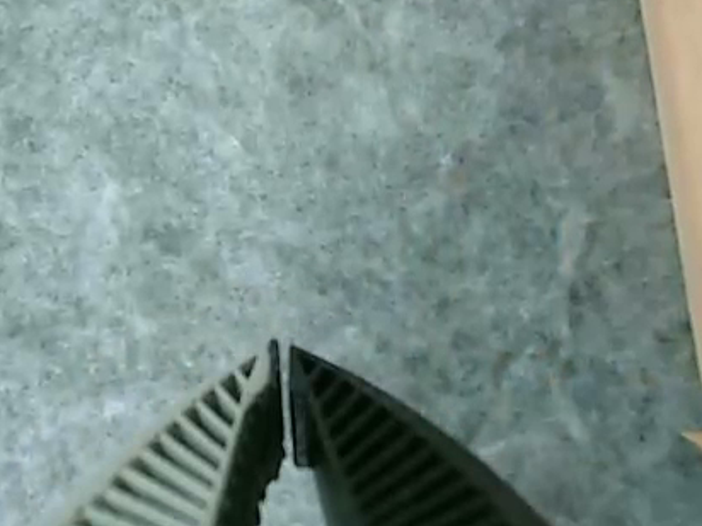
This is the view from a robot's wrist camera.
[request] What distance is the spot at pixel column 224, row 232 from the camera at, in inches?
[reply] 5.5 inches
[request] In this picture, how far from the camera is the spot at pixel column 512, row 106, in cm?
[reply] 13.3 centimetres
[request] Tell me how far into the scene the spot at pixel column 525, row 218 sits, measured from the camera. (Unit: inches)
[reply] 5.3 inches
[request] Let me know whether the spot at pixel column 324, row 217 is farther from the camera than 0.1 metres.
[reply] Yes
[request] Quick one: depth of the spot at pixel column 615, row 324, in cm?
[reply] 13.5 centimetres
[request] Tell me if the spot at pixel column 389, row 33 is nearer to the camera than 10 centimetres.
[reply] No
